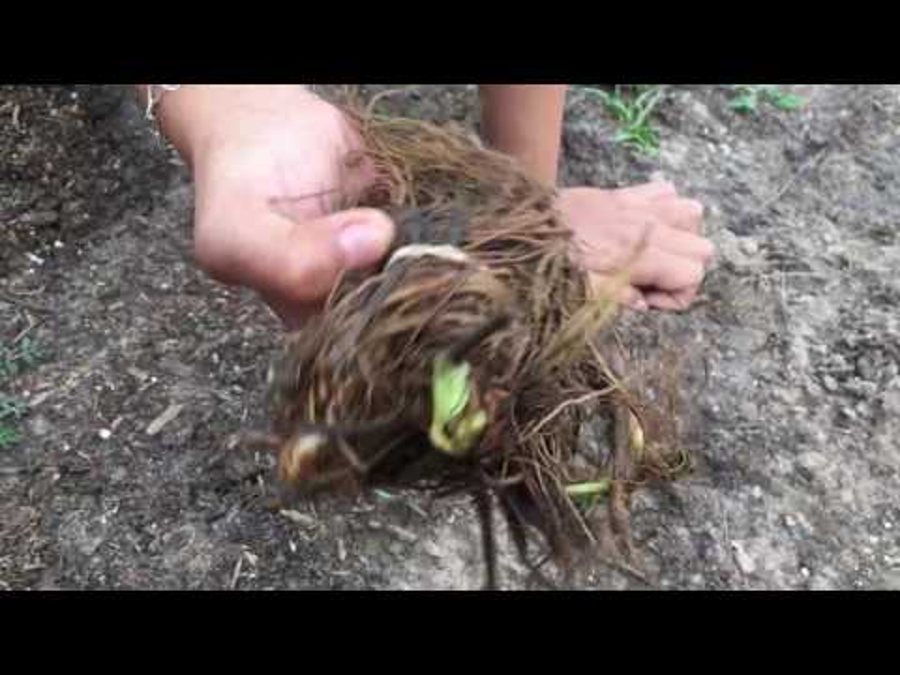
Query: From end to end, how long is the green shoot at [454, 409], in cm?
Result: 4.3 centimeters
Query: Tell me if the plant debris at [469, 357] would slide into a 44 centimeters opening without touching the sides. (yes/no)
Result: Yes
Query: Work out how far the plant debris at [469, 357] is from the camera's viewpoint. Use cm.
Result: 67.9 centimeters
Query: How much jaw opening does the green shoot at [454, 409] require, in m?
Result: 0.022 meters
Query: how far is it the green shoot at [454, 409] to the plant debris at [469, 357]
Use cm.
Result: 2.4 centimeters
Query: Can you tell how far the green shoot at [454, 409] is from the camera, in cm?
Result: 67.3 centimeters
